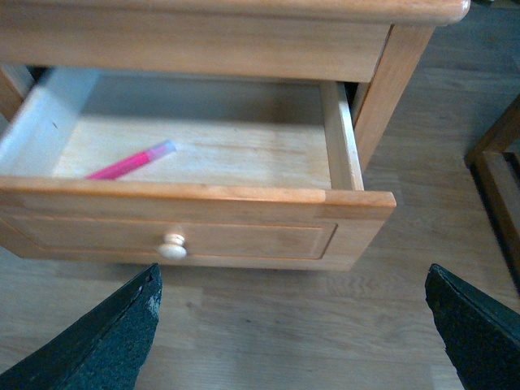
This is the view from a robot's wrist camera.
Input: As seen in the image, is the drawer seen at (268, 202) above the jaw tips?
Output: Yes
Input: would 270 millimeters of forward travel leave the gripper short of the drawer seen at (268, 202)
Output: No
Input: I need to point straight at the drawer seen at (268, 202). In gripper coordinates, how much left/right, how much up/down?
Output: Left 2 millimeters / down 55 millimeters
